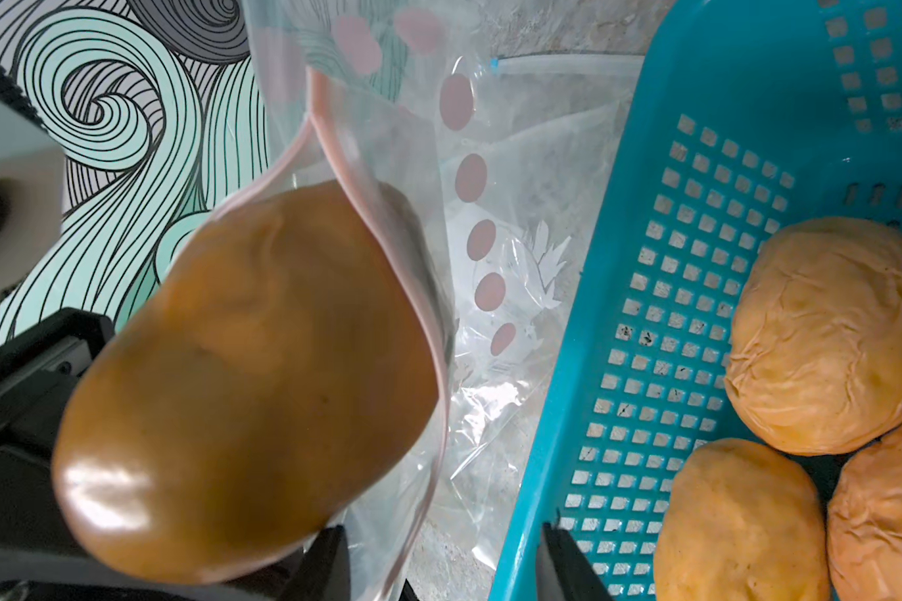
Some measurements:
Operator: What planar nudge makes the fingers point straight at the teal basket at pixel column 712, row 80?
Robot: 112mm to the right / 82mm up
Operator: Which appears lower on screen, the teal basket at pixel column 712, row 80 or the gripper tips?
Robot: The gripper tips
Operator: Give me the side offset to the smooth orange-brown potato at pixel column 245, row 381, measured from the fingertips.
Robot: 38mm to the left
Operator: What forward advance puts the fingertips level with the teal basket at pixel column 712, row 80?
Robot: Approx. 146mm
